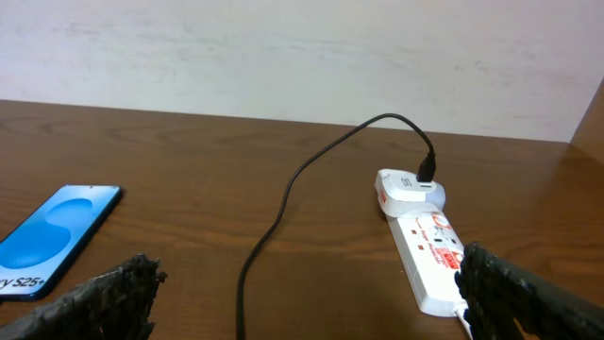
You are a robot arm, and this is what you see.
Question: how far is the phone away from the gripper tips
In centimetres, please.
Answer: 31.9 cm

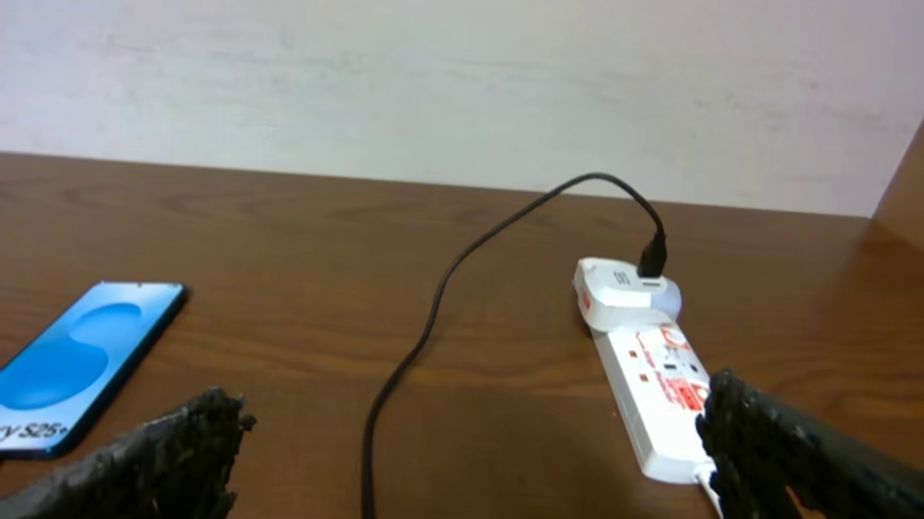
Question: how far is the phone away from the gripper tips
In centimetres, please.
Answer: 31.9 cm

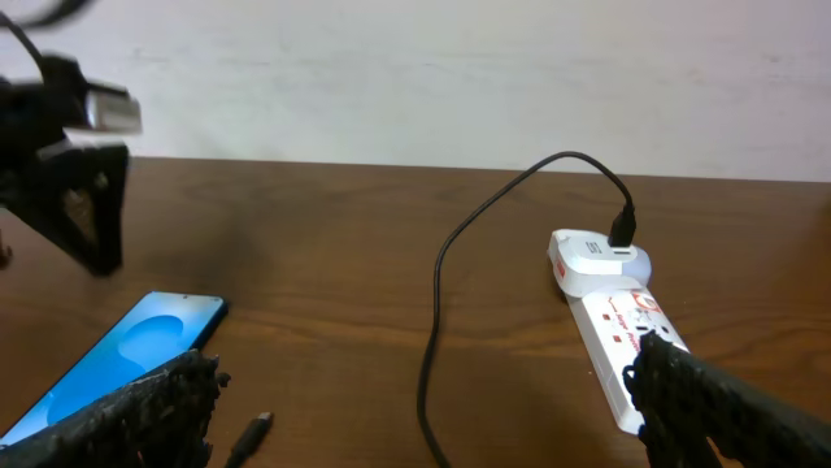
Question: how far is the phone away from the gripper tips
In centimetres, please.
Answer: 29.7 cm

